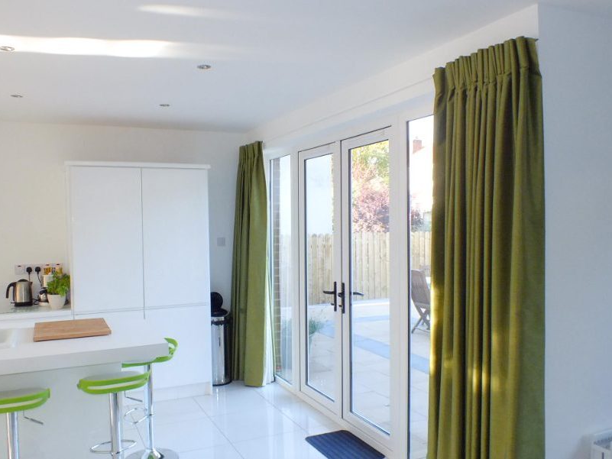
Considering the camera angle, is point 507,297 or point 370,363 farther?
point 370,363

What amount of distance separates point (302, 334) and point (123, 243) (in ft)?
5.88

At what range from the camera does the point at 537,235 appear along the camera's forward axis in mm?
2366

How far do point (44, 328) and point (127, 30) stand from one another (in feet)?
6.14

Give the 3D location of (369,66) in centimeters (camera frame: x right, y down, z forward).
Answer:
(39, -101, 330)

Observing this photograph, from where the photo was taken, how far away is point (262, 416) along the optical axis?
448cm

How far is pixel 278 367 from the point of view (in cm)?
541

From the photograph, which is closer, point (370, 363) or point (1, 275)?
point (370, 363)

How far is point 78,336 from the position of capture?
3.09 metres

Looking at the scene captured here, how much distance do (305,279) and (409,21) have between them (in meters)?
2.65

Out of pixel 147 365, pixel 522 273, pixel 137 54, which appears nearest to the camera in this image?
pixel 522 273

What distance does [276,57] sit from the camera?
3114 mm

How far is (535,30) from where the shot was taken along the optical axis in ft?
7.86

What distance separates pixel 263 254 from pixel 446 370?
270cm

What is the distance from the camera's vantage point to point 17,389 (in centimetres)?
284

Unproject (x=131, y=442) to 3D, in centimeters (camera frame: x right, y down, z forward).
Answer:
(-123, 150, 374)

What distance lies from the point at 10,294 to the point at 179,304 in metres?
1.50

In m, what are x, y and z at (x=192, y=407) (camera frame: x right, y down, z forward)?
(-1.01, 1.59, 4.76)

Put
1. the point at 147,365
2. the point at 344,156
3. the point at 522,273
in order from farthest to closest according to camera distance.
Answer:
the point at 344,156
the point at 147,365
the point at 522,273

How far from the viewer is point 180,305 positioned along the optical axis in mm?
4957

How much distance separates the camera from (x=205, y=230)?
5.06m

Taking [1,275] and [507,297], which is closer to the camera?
[507,297]

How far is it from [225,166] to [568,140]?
382 centimetres
